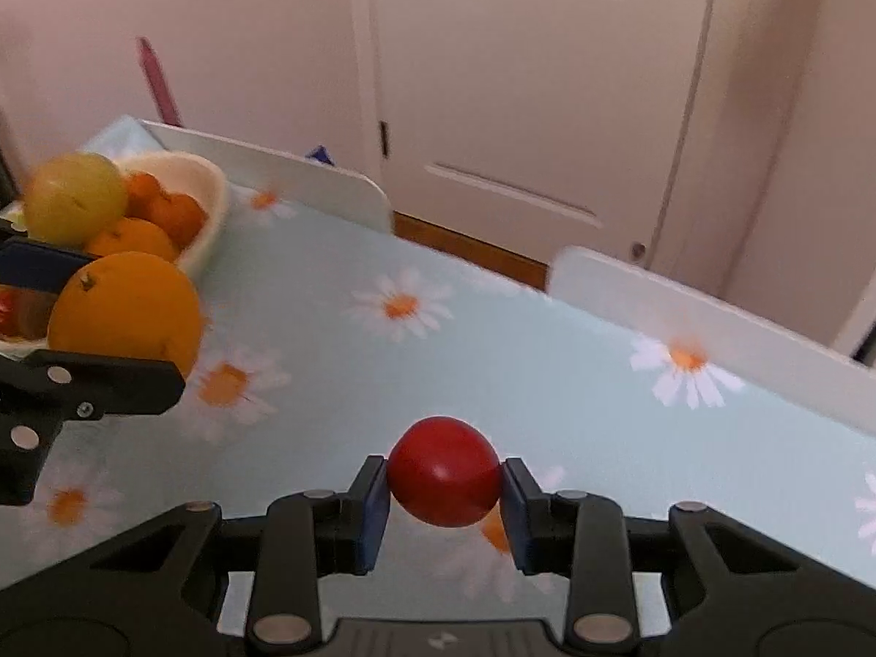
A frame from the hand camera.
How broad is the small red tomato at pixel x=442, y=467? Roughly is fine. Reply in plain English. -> Side to side, the width of the small red tomato at pixel x=442, y=467 is about 3 centimetres.
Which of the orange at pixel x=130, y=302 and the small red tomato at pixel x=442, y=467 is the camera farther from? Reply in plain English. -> As for the orange at pixel x=130, y=302 and the small red tomato at pixel x=442, y=467, the farther away is the orange.
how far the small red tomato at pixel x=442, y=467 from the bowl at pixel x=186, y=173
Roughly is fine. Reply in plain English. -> A string stretched from the small red tomato at pixel x=442, y=467 to the bowl at pixel x=186, y=173 would measure 32 centimetres.
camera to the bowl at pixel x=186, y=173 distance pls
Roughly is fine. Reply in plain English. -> The distance between the lens and the bowl at pixel x=186, y=173 is 35 centimetres.
